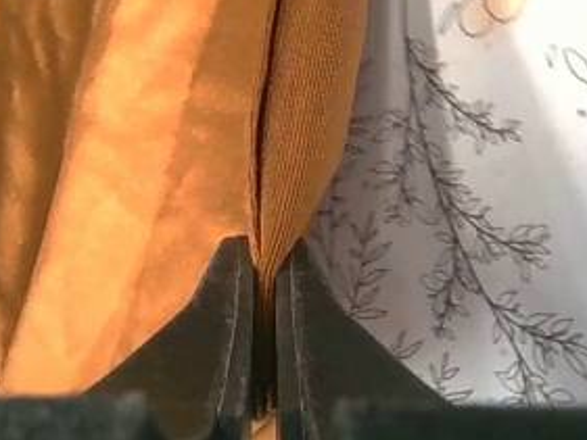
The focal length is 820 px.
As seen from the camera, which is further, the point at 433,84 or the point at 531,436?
the point at 433,84

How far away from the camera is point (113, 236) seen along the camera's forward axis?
0.672ft

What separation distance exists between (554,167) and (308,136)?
0.050 meters

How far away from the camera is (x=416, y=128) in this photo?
0.599 ft

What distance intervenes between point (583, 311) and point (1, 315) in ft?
0.637

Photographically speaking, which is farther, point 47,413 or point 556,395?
point 556,395

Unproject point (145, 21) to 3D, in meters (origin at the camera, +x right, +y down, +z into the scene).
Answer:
(-0.036, -0.048, 0.194)

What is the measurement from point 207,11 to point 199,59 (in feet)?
0.036

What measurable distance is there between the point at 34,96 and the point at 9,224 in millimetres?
44

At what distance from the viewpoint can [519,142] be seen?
0.167 m

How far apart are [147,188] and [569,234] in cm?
9.6

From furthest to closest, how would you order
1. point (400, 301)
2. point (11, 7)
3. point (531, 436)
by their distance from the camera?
point (11, 7) → point (400, 301) → point (531, 436)

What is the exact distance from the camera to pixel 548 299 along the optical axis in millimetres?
166

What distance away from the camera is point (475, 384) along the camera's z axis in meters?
0.179

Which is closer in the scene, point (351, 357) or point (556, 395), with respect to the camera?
point (351, 357)

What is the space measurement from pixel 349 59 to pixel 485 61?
29 millimetres

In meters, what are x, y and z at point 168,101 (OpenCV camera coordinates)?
(-0.030, -0.028, 0.191)

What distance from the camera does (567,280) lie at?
163 millimetres

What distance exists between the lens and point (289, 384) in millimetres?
88

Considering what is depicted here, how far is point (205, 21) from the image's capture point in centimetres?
18.2

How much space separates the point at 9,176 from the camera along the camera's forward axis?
0.270m

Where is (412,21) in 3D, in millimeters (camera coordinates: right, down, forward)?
(26, -44, 180)

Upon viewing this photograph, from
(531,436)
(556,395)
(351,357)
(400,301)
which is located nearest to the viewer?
(531,436)
